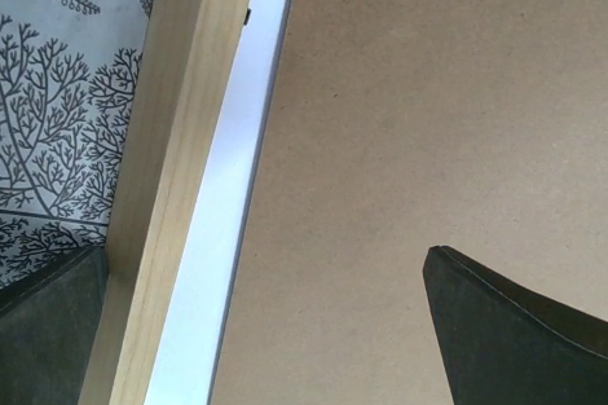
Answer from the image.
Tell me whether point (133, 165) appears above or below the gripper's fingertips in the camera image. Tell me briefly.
In the camera image, point (133, 165) is above the gripper's fingertips.
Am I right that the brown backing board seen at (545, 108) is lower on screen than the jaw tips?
No.
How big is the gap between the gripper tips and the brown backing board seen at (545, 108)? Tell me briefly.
That's about 0.113m.
